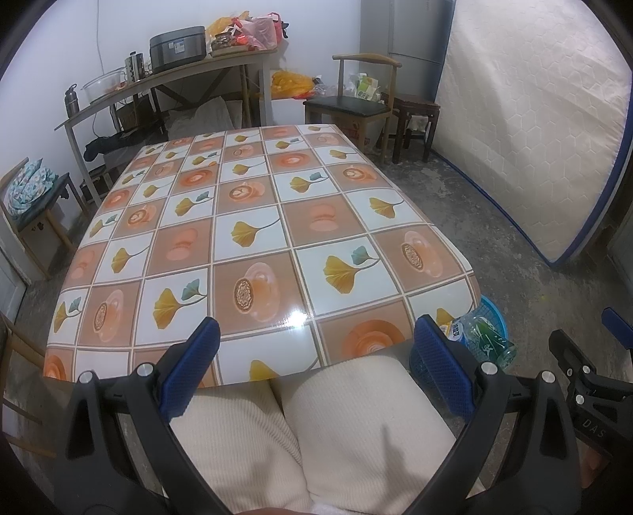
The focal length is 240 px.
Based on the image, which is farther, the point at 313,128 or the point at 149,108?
the point at 149,108

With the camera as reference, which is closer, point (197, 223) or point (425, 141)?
point (197, 223)

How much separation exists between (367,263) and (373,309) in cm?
5.9

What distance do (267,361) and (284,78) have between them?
2.22 meters

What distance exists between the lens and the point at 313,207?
1.133 ft

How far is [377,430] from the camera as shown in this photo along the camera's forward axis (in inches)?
6.40

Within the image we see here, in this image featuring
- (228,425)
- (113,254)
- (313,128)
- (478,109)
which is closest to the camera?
(228,425)

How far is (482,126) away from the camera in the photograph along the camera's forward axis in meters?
1.14

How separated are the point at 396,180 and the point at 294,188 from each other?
111.5cm

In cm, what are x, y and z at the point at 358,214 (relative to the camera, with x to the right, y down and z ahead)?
(5.6, -5.2, 33.2)

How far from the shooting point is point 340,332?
0.714 feet

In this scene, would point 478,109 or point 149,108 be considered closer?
point 478,109

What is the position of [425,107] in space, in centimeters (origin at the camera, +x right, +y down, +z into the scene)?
(66.2, -88.9, 120.3)

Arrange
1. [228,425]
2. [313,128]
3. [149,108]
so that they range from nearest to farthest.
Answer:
[228,425]
[313,128]
[149,108]

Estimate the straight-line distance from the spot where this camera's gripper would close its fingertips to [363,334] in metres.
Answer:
0.11

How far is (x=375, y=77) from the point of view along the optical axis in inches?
63.66

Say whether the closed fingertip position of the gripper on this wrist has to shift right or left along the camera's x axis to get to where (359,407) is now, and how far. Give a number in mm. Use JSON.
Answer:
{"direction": "right", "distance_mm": 36}

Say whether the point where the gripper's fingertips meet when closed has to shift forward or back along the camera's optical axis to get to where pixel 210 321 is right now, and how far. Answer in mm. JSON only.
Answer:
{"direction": "back", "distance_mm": 34}

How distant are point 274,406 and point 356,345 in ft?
0.38

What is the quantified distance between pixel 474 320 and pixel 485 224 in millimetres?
839

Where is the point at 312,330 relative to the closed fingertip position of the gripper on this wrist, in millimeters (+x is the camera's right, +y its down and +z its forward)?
(-5, 38, 86)

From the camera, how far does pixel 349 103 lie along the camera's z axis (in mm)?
1147

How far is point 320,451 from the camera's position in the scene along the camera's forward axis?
16.6 centimetres

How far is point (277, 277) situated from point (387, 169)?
1.37m

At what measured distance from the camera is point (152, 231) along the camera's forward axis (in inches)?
12.20

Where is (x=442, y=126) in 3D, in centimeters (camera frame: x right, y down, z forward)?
(93.9, -94.7, 148.9)

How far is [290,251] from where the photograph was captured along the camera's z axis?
28.5 cm
